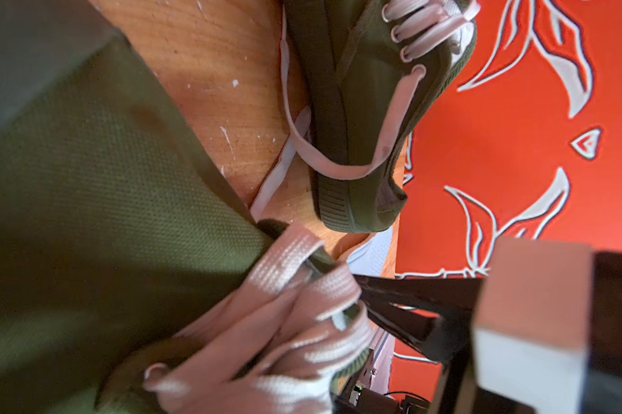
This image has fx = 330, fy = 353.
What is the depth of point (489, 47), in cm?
55.0
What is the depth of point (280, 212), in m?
0.232
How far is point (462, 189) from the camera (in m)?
0.613
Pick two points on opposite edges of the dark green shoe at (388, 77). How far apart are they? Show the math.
Real size: about 11.0 cm
Edges: (309, 90), (463, 66)
Apparent size = sqrt((463 - 309)^2 + (90 - 66)^2) = 156 px
